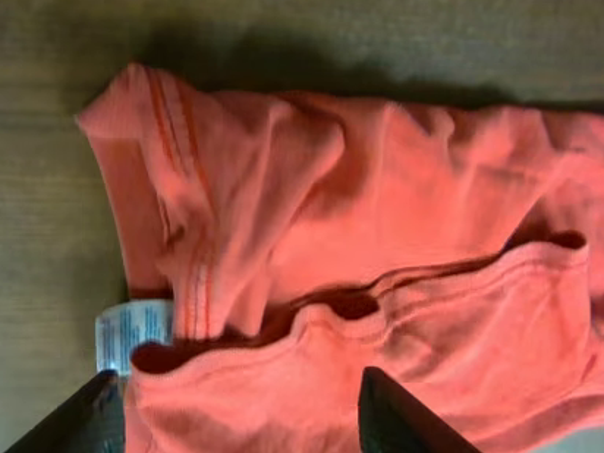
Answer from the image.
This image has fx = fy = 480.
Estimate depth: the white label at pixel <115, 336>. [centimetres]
~15.6 centimetres.
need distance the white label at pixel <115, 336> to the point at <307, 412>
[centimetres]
~8.6 centimetres.
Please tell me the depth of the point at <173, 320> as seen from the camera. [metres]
~0.152 metres.
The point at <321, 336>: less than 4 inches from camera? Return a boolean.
False
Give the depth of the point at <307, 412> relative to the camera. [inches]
~7.7 inches.
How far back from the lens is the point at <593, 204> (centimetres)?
~22.0 centimetres.
